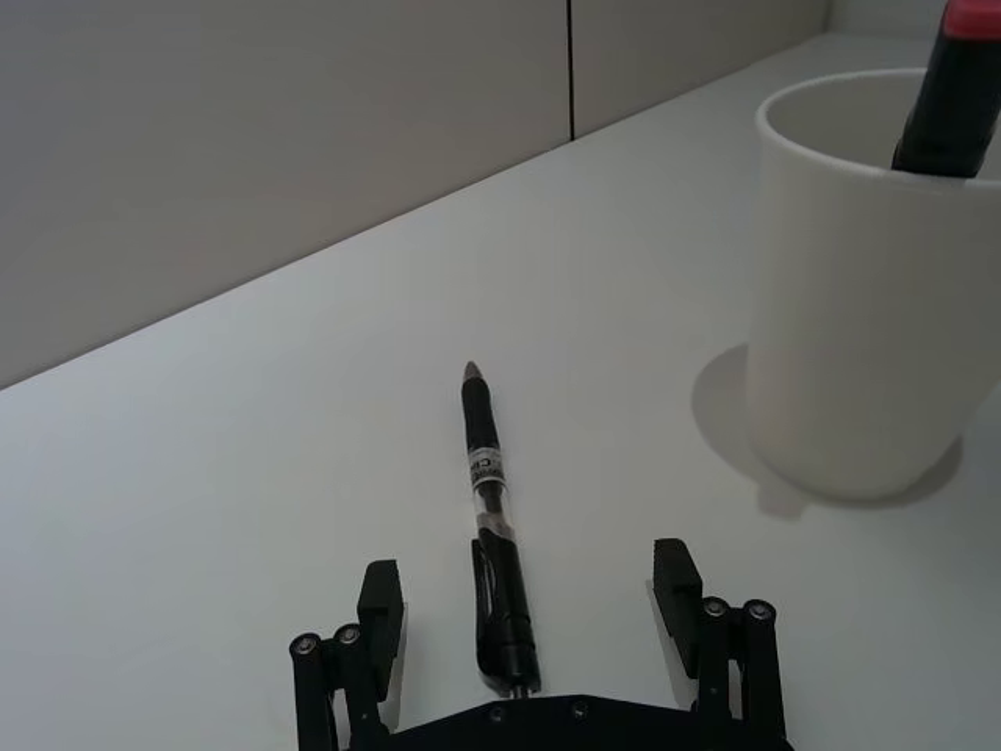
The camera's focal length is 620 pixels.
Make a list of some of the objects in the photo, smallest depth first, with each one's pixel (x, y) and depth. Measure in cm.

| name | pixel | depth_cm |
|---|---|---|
| black pen | [951, 125] | 12.0 |
| white cup | [875, 340] | 16.0 |
| black pen | [507, 659] | 16.6 |

